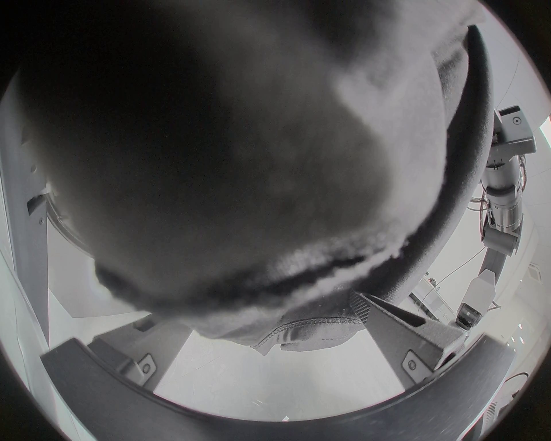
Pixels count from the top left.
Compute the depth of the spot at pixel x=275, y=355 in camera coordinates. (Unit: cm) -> That's 43.1 cm.
